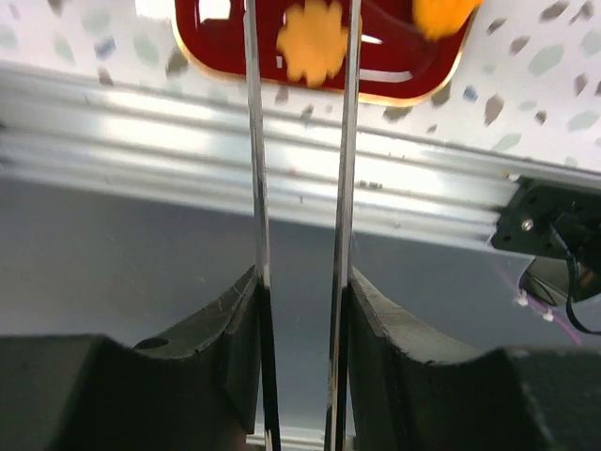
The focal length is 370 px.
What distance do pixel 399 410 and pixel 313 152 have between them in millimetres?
235

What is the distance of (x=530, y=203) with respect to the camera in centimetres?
29.4

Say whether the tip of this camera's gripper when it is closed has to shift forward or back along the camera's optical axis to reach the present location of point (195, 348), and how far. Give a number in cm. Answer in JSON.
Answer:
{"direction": "back", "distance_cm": 8.1}

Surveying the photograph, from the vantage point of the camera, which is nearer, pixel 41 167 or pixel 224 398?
pixel 224 398

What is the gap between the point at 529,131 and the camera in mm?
264

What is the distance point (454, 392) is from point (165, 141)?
275mm

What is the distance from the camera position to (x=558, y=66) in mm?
235

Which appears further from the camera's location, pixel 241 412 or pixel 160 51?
pixel 160 51

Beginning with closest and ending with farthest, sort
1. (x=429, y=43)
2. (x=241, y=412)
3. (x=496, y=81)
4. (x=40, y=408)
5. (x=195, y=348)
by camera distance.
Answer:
(x=40, y=408) < (x=195, y=348) < (x=241, y=412) < (x=429, y=43) < (x=496, y=81)

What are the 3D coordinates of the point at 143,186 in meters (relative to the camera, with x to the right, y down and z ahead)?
(-0.134, -0.036, 0.300)

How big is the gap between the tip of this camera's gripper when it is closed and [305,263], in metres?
0.199

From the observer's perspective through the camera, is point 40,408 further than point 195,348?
No

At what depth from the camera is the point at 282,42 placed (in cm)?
21.6

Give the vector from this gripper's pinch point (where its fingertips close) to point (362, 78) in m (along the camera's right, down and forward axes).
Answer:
(0.037, -0.116, 0.087)

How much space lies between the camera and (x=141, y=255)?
0.348 meters

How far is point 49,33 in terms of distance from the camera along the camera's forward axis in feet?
0.760

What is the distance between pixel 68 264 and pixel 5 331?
0.171 metres

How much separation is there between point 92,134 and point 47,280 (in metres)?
0.191

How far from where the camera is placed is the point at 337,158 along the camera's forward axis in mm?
281

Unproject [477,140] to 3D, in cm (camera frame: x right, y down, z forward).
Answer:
(12.4, -6.7, 27.0)

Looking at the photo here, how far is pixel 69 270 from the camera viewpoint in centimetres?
36.4

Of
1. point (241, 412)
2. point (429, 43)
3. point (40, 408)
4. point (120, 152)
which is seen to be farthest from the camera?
point (120, 152)

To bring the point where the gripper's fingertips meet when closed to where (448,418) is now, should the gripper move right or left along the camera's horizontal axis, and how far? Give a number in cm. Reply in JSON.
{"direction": "right", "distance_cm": 2.0}

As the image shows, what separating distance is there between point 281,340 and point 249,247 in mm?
145

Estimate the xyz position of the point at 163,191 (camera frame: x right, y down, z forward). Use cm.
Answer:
(-11.8, -3.3, 30.2)

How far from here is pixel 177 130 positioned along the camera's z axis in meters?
0.270

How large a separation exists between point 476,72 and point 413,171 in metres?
0.079
